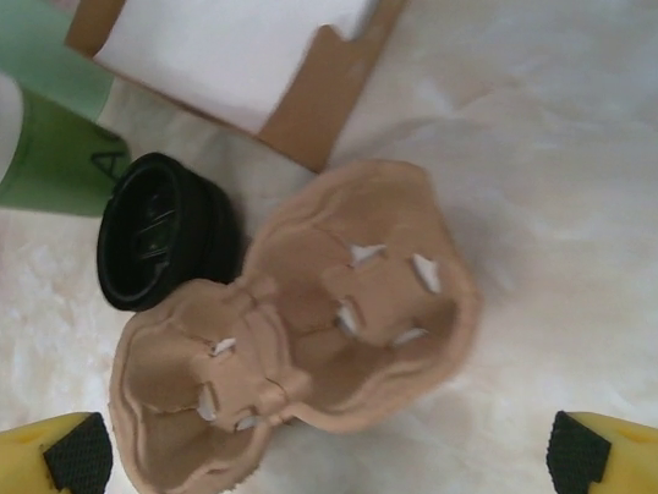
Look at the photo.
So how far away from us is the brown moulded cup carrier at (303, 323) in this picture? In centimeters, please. 23.4 cm
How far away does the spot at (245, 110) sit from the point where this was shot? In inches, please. 10.3 in
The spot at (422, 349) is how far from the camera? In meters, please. 0.197 m
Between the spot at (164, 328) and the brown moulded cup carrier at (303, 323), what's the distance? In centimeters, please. 8.5 cm
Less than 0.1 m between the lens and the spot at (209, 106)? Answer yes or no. No
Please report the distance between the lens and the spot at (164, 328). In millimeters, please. 266 mm
